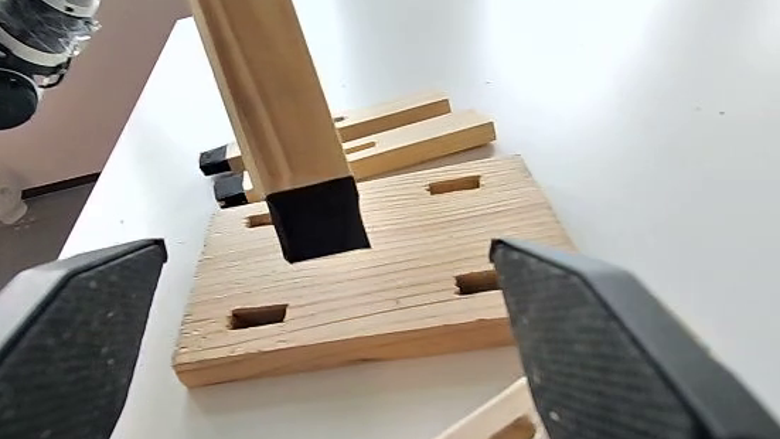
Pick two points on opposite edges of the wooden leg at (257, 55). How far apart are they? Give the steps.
Physical size ≈ 3.4 cm
Opposite edges: (213, 71), (303, 40)
Size in the image = sqrt((303 - 213)^2 + (71 - 40)^2) = 95 px
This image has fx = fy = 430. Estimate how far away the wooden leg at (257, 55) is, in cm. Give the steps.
Depth = focal length * physical size / size in the image = 430 * 3.4 / 95 = 15.4 cm
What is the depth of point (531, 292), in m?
0.082
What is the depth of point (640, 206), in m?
0.282
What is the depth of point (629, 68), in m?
0.395
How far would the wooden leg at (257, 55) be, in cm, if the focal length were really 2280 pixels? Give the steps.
Depth = focal length * physical size / size in the image = 2280 * 3.4 / 95 = 81.6 cm
